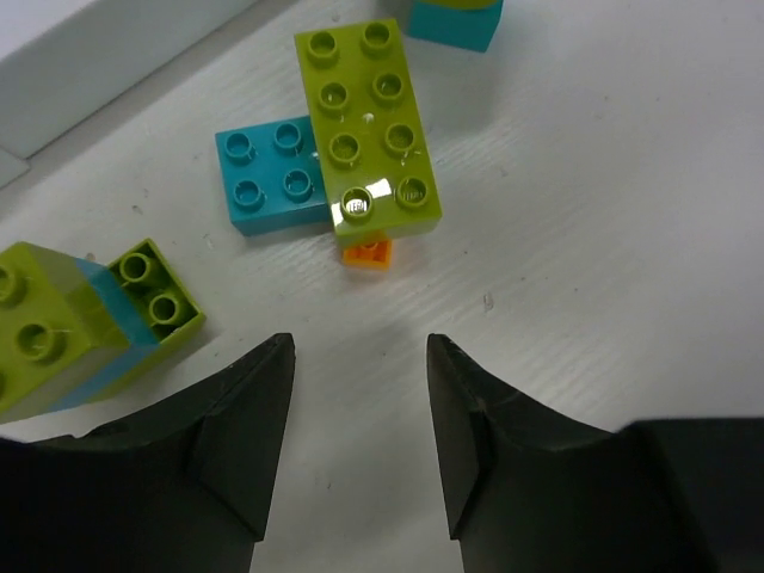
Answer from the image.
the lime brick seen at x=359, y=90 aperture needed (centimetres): 3.1
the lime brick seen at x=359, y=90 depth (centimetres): 13.6
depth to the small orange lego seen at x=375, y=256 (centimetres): 16.1
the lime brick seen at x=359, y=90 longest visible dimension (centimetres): 6.4
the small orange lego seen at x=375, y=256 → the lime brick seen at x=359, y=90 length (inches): 2.1
